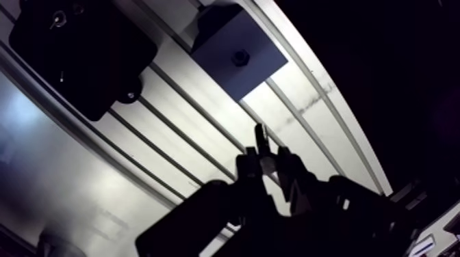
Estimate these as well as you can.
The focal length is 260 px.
The image puts the blue block at a depth of 27 cm.
The span of the blue block from edge to edge is 7 cm.
